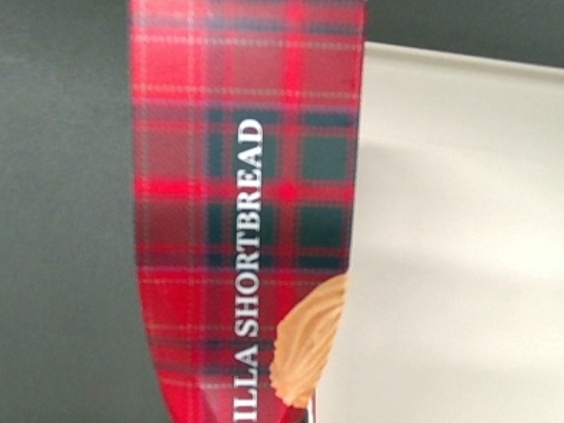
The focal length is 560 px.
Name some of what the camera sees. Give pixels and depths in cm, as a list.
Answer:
- box (243, 231): 9.5 cm

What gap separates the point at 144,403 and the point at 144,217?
258 mm

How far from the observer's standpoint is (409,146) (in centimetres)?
32.6

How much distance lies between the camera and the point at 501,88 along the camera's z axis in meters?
0.33

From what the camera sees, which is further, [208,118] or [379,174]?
[379,174]

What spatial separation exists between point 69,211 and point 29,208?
0.02 meters

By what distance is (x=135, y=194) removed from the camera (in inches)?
3.72

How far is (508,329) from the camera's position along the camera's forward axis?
0.34 metres

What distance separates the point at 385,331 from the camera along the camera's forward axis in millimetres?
332

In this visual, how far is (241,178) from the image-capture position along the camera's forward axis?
0.310 feet

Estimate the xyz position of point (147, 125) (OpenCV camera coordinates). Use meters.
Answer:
(-0.022, -0.014, 0.093)

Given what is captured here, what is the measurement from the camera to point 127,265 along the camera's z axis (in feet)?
1.03

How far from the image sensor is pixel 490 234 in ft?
1.10

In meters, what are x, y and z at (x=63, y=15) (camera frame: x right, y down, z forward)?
(-0.114, -0.102, 0.299)

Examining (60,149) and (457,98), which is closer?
(60,149)

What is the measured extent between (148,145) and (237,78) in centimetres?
1.8

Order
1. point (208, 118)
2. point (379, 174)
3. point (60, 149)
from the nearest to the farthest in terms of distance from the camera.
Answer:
1. point (208, 118)
2. point (60, 149)
3. point (379, 174)
